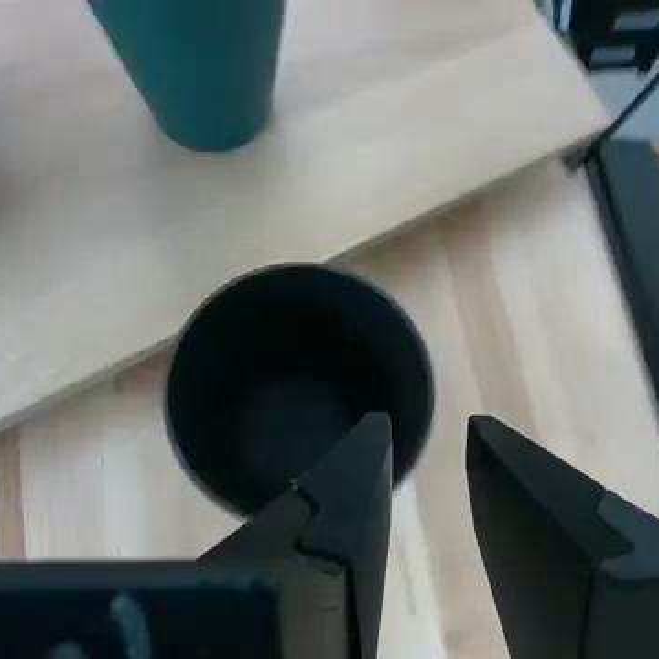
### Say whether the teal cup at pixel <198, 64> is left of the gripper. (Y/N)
Y.

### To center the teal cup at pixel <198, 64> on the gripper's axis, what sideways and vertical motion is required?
7.5 centimeters to the left, then 7.5 centimeters up.

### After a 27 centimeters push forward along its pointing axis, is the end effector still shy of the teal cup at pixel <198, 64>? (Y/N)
N.

